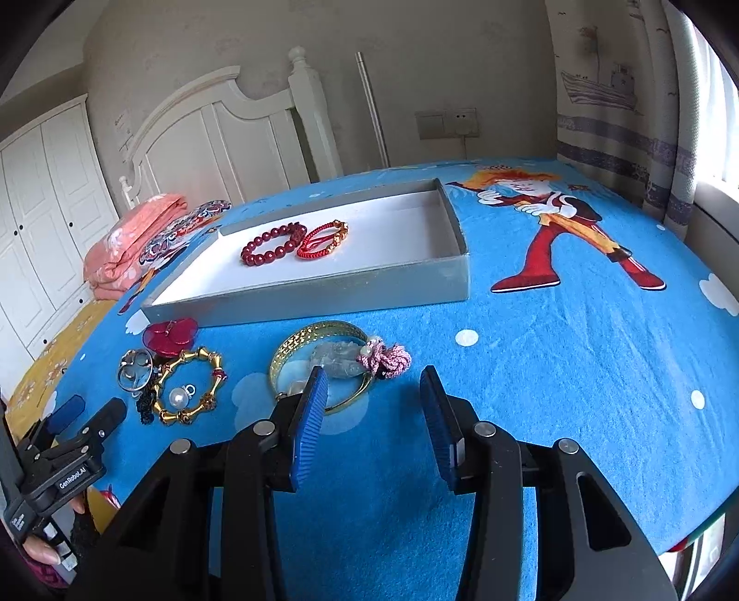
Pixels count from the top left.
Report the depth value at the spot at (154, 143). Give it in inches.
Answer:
36.4 inches.
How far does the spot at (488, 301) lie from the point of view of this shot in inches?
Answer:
6.5 inches.
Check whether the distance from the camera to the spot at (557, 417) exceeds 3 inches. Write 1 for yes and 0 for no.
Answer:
1
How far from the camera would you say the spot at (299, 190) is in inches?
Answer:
20.0 inches.
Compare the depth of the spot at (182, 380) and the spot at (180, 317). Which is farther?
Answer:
The spot at (180, 317).
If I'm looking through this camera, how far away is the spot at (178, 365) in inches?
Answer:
7.2 inches.
